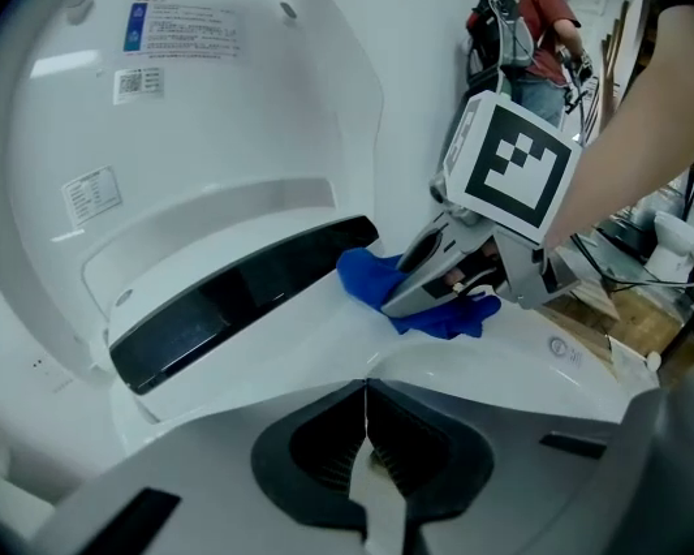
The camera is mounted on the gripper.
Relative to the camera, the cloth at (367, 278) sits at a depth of 19 cm.
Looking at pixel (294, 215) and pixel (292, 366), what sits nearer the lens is pixel (292, 366).
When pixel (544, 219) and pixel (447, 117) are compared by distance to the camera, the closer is pixel (544, 219).
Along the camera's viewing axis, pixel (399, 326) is 19 cm out.
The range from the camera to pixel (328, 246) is 21 cm.
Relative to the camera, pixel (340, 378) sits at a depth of 16 cm.
